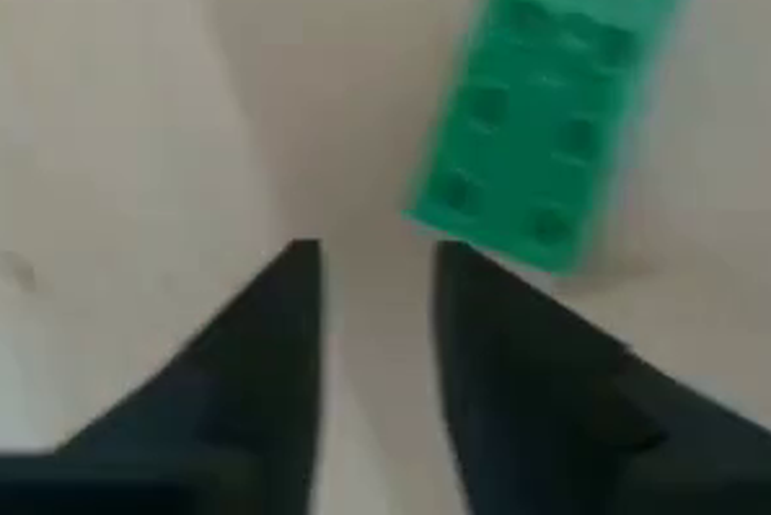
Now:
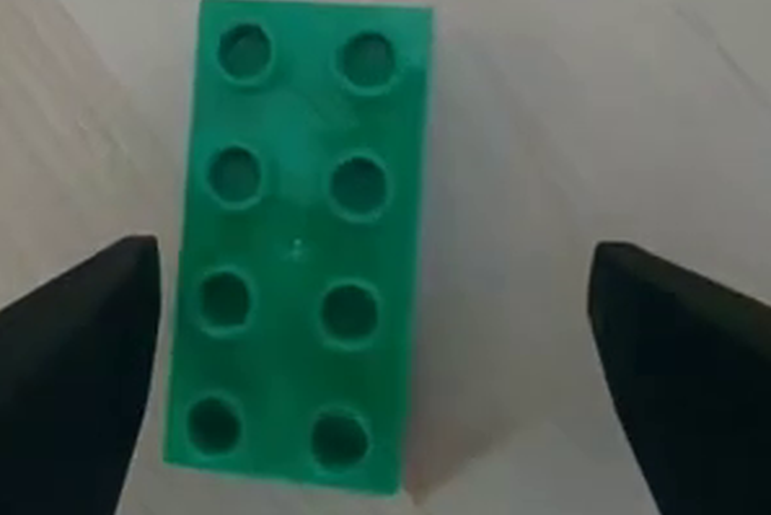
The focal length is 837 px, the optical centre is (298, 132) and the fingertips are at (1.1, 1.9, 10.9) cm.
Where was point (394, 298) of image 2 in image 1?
[613, 135]
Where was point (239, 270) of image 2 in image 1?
[508, 88]
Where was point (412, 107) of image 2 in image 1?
out of view
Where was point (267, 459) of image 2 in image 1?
[488, 228]
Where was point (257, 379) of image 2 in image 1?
[496, 169]
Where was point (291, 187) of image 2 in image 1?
[565, 35]
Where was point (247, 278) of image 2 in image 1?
[510, 95]
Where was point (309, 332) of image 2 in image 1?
[544, 144]
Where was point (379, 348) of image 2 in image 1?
[593, 167]
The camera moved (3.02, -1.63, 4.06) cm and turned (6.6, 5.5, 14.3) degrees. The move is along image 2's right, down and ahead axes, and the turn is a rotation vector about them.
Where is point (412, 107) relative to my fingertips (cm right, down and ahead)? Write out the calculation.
Same point in image 1: out of view, so can't triangulate
Depth by eye: about 9.8 cm
Right of the camera = (x - centre x) * depth / focal length = (412 - 298) * 9.8 / 837 = 1.3 cm
Down from the camera = (y - centre y) * depth / focal length = (107 - 132) * 9.8 / 837 = -0.3 cm
Offset = (right, down, depth) - fingertips = (1.3, -0.3, 9.8) - (1.1, 1.9, 10.9) = (0.2, -2.2, -1.1) cm
Between the fingers? no
